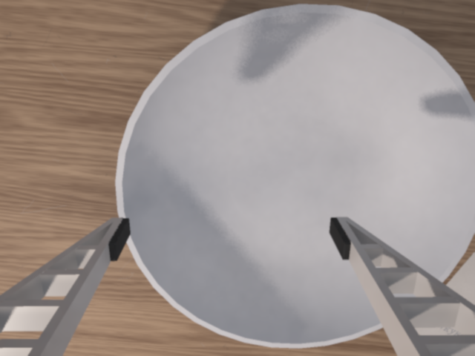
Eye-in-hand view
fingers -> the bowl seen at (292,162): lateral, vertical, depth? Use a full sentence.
Your fingertips get to the bowl seen at (292,162) if you move the hand 33 millimetres right, 3 millimetres up and 65 millimetres forward.
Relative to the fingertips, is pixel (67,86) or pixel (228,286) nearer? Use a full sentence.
In the comparison of pixel (67,86) and pixel (228,286), the gripper's nearest is pixel (228,286).
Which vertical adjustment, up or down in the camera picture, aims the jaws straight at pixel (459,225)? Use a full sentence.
In the wrist camera image, pointing straight at pixel (459,225) requires the gripper to move down.
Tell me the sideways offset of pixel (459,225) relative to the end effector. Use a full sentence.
The horizontal offset in the image from the tool tip to pixel (459,225) is 108 millimetres right.
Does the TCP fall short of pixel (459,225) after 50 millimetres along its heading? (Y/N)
N
